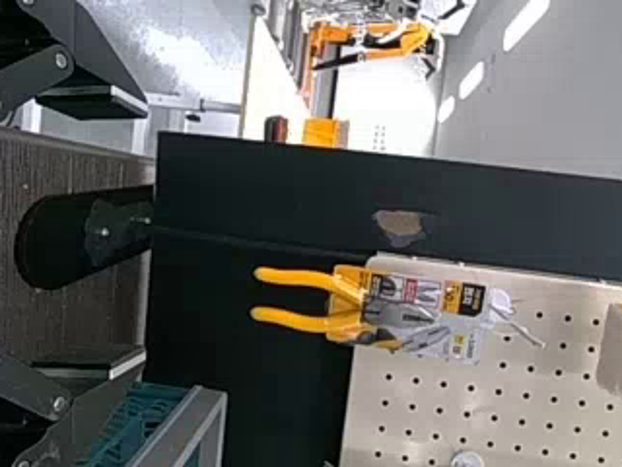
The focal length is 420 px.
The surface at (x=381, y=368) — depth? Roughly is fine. approximately 44 centimeters
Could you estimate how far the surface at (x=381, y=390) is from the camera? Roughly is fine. approximately 45 centimeters
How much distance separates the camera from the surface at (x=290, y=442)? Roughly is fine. approximately 52 centimeters
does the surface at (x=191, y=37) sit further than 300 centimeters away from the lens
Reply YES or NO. NO
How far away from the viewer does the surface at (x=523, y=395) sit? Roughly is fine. approximately 43 centimeters
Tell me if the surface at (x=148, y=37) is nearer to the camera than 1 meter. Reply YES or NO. NO
